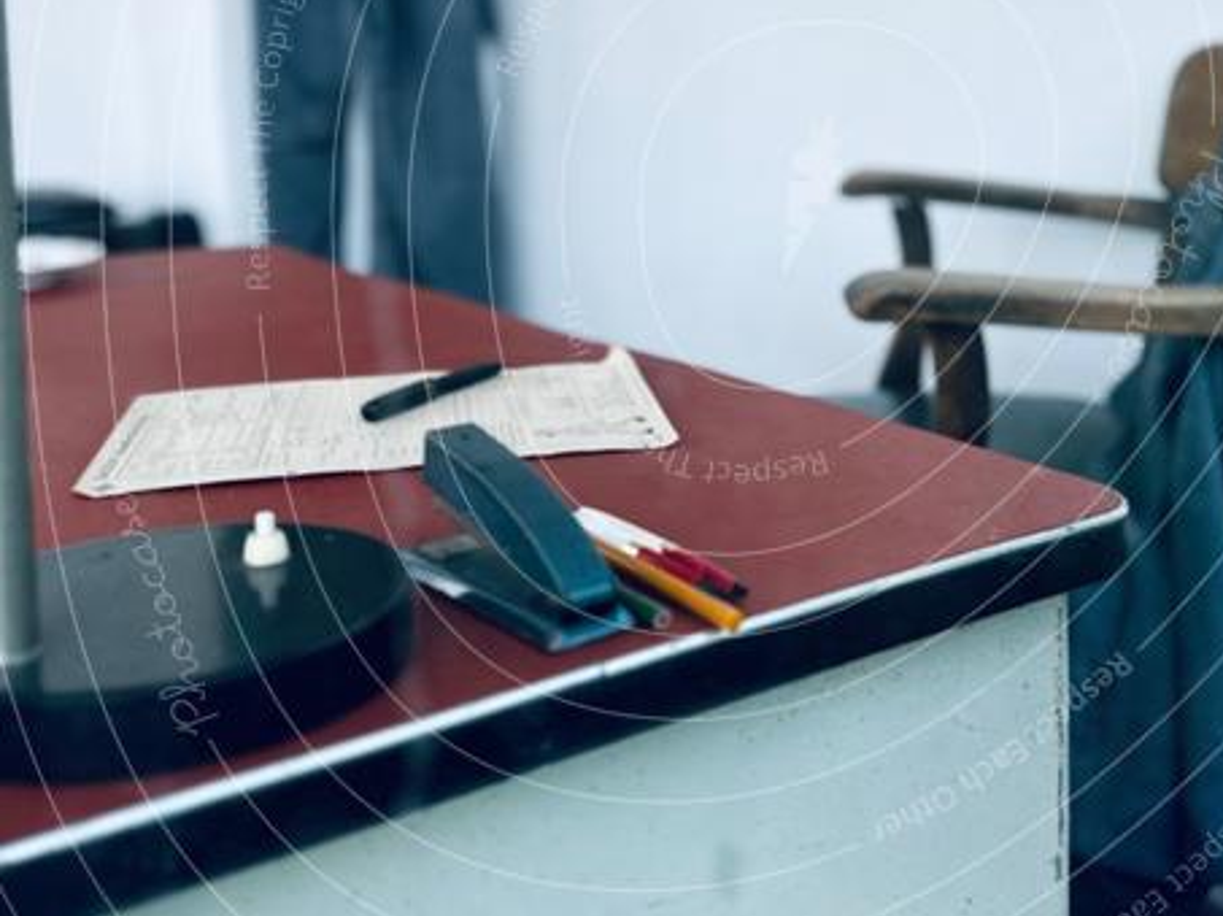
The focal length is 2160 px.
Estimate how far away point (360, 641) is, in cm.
82.8
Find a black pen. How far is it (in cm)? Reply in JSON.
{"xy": [425, 393], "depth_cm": 120.6}
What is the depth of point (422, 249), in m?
2.916
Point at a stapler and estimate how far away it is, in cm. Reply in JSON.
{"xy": [514, 547], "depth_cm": 89.6}
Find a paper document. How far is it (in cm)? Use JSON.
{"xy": [349, 441], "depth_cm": 113.5}
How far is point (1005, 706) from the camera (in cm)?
100.4
